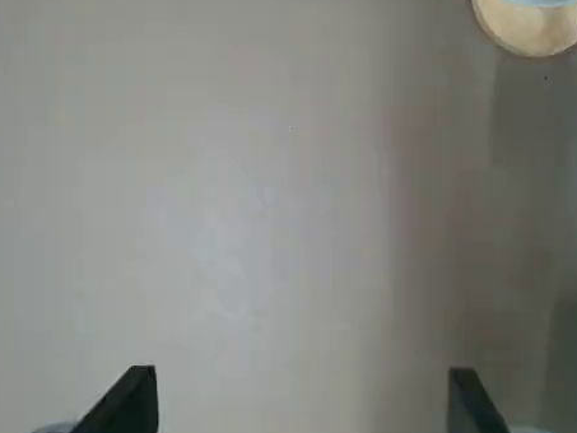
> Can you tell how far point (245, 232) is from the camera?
About 24.1 in
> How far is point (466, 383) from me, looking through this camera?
About 4.8 in
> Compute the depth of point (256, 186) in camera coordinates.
About 23.6 in
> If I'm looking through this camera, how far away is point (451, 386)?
About 5.1 in
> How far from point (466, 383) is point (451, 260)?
About 19.7 in
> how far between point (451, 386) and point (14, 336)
About 26.2 in
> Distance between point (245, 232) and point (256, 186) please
About 2.3 in
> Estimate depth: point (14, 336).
About 25.9 in
